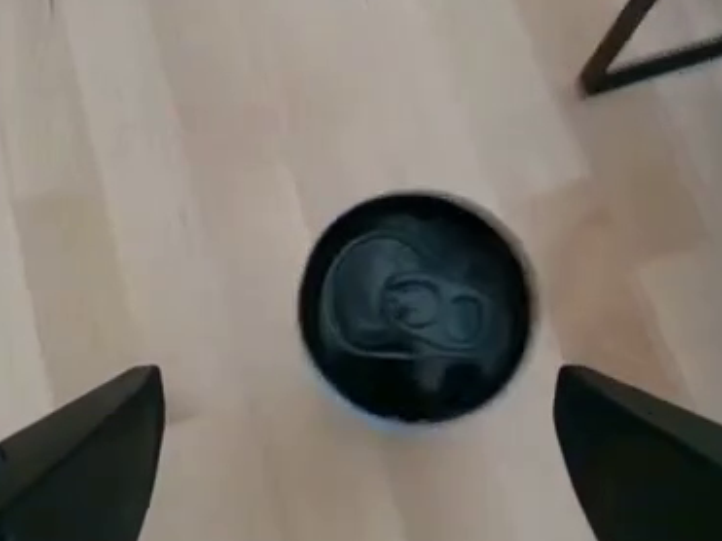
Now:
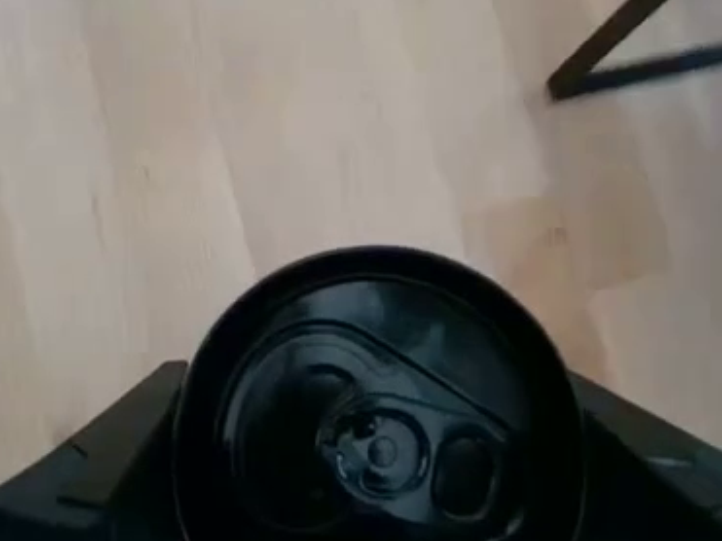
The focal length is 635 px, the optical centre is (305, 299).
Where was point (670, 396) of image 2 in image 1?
out of view
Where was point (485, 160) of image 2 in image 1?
[523, 154]
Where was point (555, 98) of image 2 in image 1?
[587, 92]
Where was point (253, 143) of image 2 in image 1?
[313, 156]
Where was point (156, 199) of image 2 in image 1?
[233, 210]
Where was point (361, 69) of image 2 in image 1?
[404, 86]
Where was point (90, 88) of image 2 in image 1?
[176, 124]
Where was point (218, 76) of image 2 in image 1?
[281, 104]
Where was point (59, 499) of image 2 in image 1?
on the gripper
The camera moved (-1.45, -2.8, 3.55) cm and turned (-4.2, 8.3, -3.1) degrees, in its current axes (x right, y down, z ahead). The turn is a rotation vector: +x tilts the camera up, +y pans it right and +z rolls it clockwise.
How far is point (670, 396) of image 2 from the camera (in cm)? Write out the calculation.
In image 1: out of view, so can't triangulate
Depth: about 28.4 cm
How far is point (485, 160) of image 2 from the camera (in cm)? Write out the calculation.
In image 1: (523, 154)
Lens distortion: small
Corrected for the turn = (523, 154) rotated by (4.2, -8.3, 3.1) degrees = (436, 120)
Parallax in x = 436 - 485 = -49 px
Pixels from centre = 436 - 305 = 131 px
Depth = (focal length * move right - pixels from centre * move ahead) / parallax = (635 * (-1.45) - 131 * 3.55) / (-49) = (-920.75 - 465.05) / (-49) = -1385.8 / (-49) = 28.3 cm
